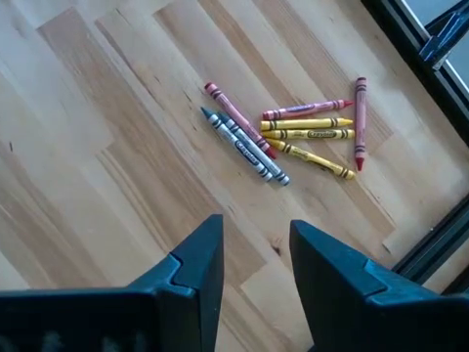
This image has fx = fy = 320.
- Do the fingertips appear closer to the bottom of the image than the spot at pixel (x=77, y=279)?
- No.
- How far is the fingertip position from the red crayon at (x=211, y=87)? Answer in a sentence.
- Distance from the claw tips to the red crayon at (x=211, y=87) is estimated at 20.5 centimetres.
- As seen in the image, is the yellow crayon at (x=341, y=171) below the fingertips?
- No.
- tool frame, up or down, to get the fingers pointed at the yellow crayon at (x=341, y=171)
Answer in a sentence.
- To aim directly at the yellow crayon at (x=341, y=171), the end effector must shift, in its own frame, down.
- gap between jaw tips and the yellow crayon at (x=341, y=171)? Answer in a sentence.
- The gap between the jaw tips and the yellow crayon at (x=341, y=171) is about 21.4 centimetres.
